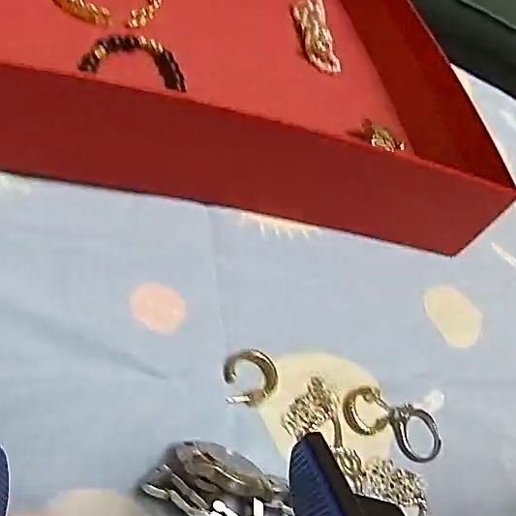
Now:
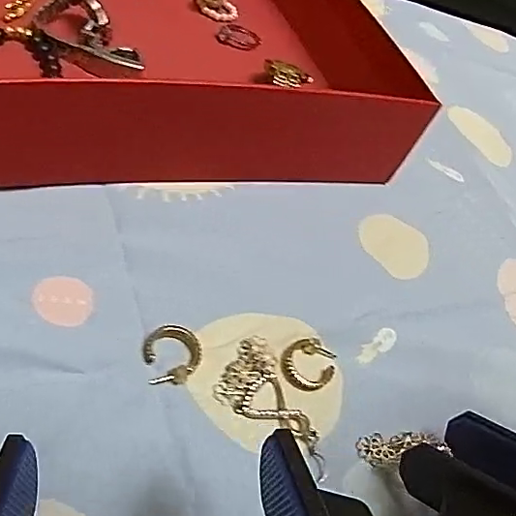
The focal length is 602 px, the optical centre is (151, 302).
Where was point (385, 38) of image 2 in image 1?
[478, 122]
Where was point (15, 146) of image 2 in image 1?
[139, 152]
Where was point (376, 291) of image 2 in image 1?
[432, 355]
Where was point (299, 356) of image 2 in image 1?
[360, 402]
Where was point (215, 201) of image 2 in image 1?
[304, 243]
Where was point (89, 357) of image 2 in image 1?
[175, 365]
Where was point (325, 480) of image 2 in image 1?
out of view
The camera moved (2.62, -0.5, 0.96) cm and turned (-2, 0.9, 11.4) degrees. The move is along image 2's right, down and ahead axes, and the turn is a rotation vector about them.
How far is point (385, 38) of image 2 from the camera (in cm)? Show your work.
In image 1: (478, 122)
Lens distortion: too large to triangulate
Estimated depth: about 23.6 cm
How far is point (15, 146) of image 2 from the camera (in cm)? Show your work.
In image 1: (139, 152)
Lens distortion: too large to triangulate
Estimated depth: about 18.8 cm
